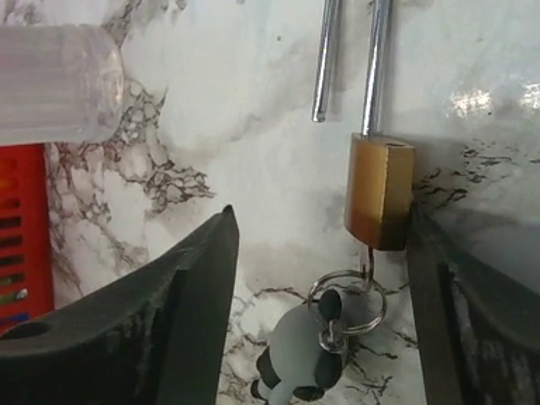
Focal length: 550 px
<question>A curtain drawn sideways across the camera's view hides the panda charm at x=301, y=363 sooner than the brass padlock at x=383, y=162. Was it drawn from the left or right? Return JSON.</question>
<answer>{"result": "left"}</answer>
<question>Shifting my gaze from the brass padlock at x=383, y=162 to the panda charm at x=301, y=363 in this shot, do my eyes move left or right? Return JSON.</question>
<answer>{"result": "left"}</answer>
